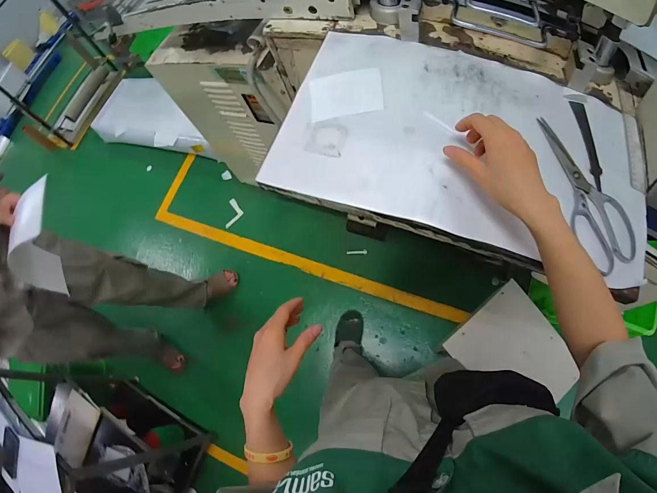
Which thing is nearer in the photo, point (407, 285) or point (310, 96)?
point (310, 96)

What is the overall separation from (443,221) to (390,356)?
3.209ft

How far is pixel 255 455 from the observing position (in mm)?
339

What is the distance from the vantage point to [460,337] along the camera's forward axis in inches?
37.44

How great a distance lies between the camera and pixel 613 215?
1.111 feet

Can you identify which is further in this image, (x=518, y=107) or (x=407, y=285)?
(x=407, y=285)

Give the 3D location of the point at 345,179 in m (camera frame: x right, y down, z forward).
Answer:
(0.020, -0.080, 0.420)

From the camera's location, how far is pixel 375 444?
257mm

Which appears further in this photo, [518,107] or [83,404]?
[83,404]

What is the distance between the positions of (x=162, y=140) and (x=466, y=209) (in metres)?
1.654

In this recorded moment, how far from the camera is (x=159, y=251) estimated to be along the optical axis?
1555 millimetres

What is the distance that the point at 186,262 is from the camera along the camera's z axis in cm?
149.0

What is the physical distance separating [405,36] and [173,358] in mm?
1402

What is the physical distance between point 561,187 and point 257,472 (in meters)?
0.493

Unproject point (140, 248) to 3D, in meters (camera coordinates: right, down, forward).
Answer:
(-0.952, 0.007, 1.613)

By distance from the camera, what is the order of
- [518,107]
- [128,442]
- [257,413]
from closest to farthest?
[257,413] → [518,107] → [128,442]

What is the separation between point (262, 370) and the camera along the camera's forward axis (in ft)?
1.223

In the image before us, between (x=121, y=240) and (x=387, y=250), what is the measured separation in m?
1.435

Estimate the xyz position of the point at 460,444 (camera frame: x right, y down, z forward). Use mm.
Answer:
(115, 169, 253)

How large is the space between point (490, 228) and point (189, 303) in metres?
1.237

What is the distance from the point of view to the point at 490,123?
0.335 m

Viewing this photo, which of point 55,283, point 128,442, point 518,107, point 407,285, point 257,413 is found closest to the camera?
point 257,413

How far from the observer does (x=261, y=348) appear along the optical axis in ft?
1.273
